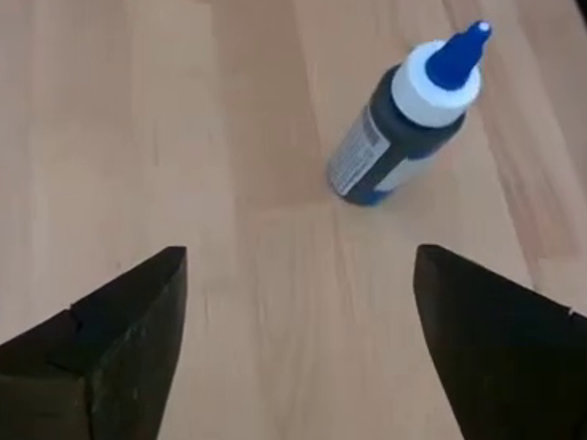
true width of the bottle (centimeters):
3.4
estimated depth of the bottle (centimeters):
19.2
